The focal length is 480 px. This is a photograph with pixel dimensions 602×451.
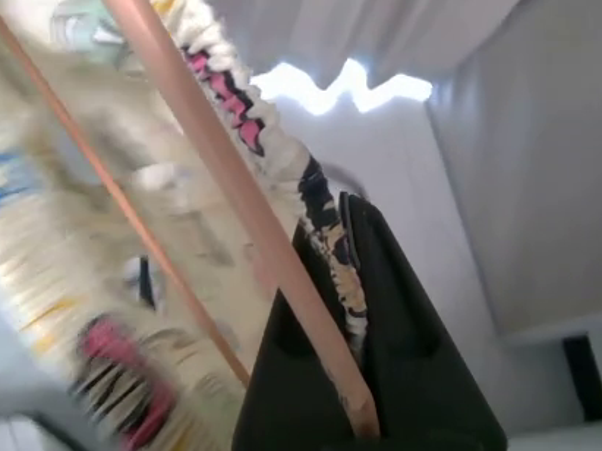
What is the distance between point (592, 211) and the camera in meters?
1.054

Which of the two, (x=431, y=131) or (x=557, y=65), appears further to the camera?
(x=431, y=131)

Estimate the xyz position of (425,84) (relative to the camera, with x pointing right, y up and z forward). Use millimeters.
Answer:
(389, 442, 1474)

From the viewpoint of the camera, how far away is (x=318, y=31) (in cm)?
120.2

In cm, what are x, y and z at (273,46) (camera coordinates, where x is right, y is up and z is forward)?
(-7.4, 47.9, 125.4)

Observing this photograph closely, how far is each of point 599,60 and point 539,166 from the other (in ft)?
0.869

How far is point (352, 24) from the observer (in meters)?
1.176

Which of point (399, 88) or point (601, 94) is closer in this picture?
point (601, 94)

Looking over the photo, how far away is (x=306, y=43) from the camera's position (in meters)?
1.244

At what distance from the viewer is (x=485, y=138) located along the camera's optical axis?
132.3cm

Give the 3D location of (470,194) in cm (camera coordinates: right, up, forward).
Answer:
(49.4, 9.2, 137.6)

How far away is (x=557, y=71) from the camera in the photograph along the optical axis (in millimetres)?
1124

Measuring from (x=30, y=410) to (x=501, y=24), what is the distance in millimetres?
1449

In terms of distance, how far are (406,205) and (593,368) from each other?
0.626m

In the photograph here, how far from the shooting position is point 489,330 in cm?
131.5

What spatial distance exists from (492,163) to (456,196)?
156 millimetres

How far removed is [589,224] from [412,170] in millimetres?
485

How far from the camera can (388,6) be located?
1147mm

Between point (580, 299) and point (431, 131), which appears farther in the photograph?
point (431, 131)

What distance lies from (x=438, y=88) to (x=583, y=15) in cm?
47.6

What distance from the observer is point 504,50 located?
1.262m
